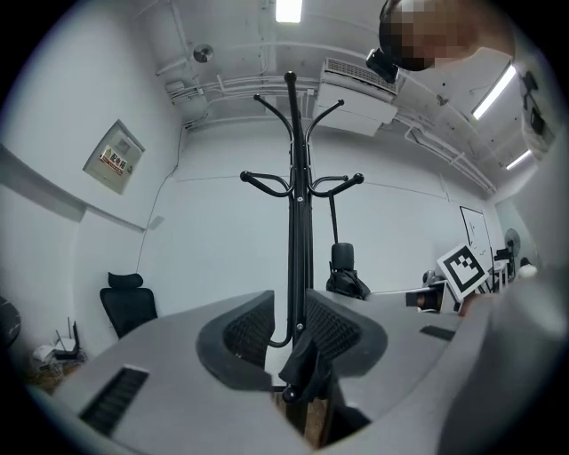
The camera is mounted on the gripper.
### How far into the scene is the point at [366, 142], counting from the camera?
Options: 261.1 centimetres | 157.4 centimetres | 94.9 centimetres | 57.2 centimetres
157.4 centimetres

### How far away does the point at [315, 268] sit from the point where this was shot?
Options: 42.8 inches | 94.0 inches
42.8 inches

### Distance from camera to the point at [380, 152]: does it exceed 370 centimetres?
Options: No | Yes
No

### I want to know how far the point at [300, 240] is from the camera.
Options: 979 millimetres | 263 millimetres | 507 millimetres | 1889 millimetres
263 millimetres

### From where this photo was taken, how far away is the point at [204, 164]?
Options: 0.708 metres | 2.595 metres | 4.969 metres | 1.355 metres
1.355 metres

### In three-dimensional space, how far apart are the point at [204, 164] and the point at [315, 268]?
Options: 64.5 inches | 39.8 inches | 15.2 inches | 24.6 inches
64.5 inches

